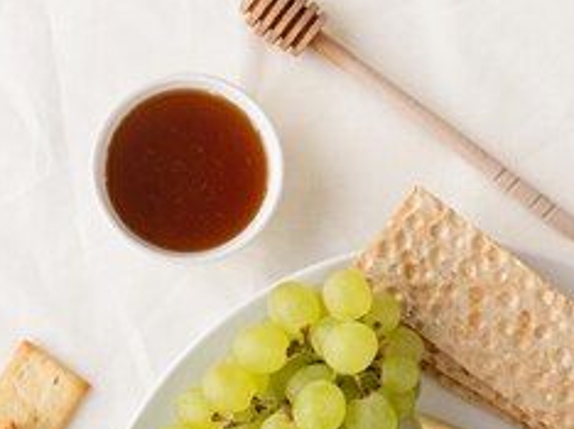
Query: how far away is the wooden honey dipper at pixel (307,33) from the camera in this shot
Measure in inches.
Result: about 35.1 in
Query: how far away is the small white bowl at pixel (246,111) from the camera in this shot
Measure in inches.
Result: about 34.4 in
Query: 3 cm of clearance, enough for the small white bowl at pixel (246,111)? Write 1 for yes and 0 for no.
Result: 0
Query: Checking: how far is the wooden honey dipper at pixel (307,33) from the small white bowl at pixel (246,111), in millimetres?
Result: about 45 mm
